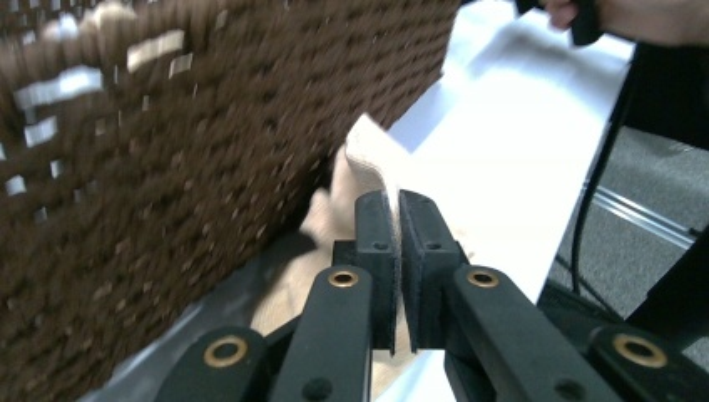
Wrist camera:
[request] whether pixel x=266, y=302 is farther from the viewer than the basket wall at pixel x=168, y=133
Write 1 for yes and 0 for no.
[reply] 1
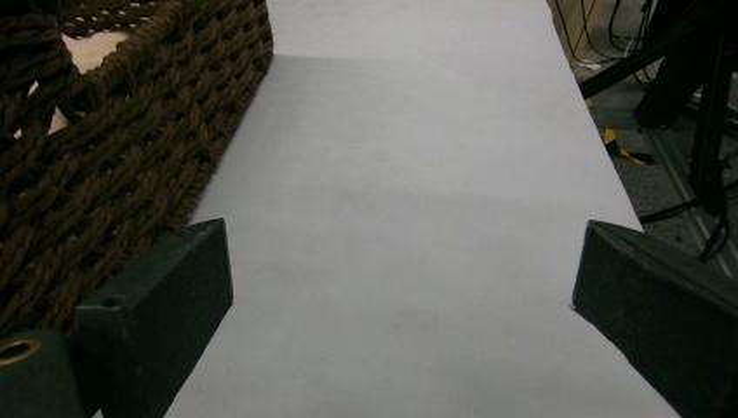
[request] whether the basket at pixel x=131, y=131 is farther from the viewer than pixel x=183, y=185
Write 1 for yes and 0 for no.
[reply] 0
